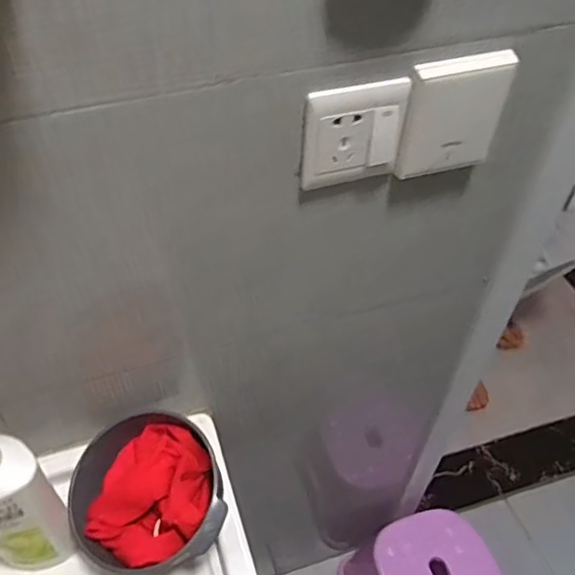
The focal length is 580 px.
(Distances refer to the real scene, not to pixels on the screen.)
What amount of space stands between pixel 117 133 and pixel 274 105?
11.8 cm

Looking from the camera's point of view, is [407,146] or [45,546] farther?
[45,546]

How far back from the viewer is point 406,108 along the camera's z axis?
0.479 metres

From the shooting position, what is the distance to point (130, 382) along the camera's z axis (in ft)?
2.050

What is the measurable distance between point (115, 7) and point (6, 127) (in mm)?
109

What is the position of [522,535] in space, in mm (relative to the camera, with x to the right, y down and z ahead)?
(565, 604, 1425)

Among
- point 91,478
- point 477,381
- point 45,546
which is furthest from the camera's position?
point 477,381

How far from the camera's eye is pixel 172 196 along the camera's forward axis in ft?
1.535

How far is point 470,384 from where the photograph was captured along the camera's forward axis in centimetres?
162.9

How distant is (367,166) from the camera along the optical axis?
50.7 cm

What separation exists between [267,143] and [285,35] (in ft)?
0.278

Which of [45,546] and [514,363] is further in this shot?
[514,363]

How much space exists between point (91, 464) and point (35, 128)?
38.5cm

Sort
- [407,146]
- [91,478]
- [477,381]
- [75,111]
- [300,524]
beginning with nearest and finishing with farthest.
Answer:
[75,111], [407,146], [91,478], [300,524], [477,381]

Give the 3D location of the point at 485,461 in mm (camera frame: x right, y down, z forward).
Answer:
(499, 448, 1503)

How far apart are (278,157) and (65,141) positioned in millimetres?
166

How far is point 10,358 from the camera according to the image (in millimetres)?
561

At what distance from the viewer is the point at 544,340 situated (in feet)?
5.802

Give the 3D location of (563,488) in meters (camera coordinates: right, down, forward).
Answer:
(0.693, 0.513, 1.501)

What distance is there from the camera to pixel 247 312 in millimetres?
614

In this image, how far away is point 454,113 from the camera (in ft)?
1.627

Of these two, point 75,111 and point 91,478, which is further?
point 91,478

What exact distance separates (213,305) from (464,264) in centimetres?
29.1
